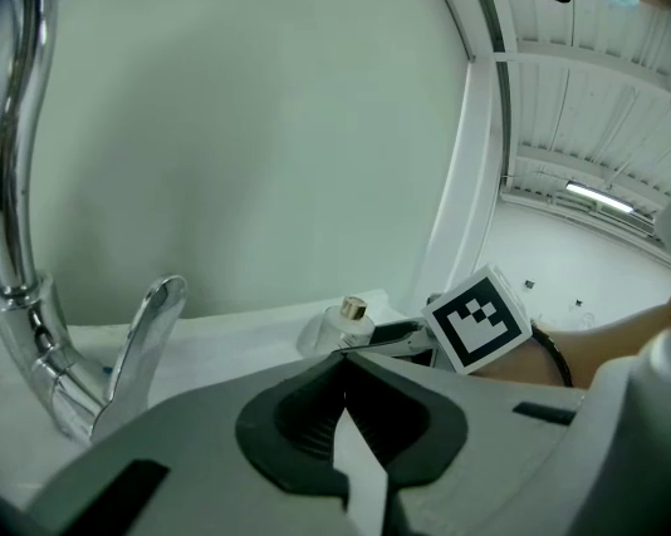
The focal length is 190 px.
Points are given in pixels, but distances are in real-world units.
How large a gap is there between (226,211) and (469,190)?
4.266ft

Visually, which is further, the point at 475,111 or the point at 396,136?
the point at 475,111

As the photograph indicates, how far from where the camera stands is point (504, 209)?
279.7 cm

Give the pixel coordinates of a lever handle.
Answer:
[148,330]

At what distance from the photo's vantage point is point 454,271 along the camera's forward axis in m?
1.109

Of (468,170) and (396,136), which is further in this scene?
(468,170)

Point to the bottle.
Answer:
[344, 316]

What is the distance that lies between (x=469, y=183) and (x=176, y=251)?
1.408 m

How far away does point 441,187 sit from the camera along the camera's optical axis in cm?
98.3

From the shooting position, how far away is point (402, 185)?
2.093 ft

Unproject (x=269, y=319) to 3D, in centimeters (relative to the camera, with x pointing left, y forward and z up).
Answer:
(8.3, 22.8, -6.5)

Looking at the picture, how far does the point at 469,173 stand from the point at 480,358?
1.316 meters

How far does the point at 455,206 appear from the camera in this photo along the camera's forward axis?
104.2 cm

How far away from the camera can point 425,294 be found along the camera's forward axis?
45.95 inches

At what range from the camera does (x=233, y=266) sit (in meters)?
0.311

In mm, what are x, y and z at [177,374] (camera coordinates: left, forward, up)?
(150, 138, -103)

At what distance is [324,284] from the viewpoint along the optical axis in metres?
0.506

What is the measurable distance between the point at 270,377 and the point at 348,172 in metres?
0.455

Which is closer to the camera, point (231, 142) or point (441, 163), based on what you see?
point (231, 142)
